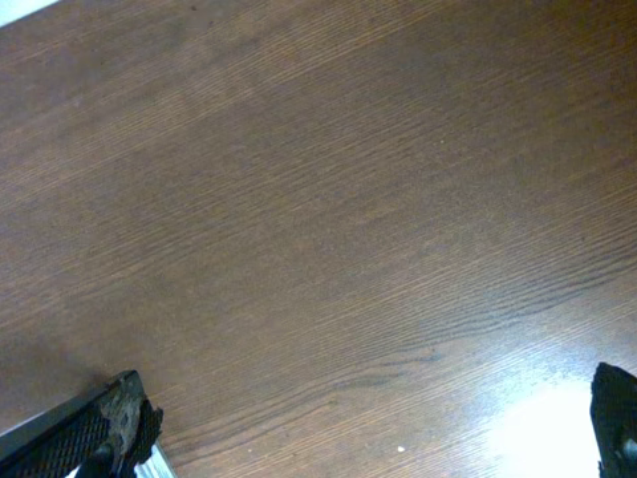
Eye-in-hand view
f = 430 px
Is the camera more than 55 cm away from pixel (278, 47)? Reply YES or NO.
NO.

Give me the depth of pixel (59, 174).
39.4 cm.

How far away does pixel (583, 68) sit from the point where this was shot?
35.3 cm.

Depth of pixel (441, 316) from the viewer?
36.4 cm.

What distance separates pixel (236, 316) from the camera?
38.0 cm.

How far is pixel (441, 316) away from pixel (278, 47)?
27.3 cm.

Let me know the depth of pixel (496, 60).
36.0 cm.

Camera-to-pixel (105, 376) range?
39.0 cm.

